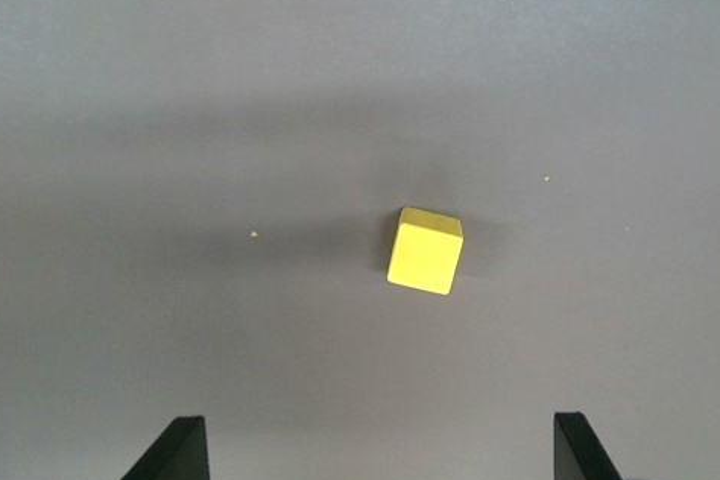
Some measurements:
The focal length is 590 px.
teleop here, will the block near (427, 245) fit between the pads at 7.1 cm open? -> Yes.
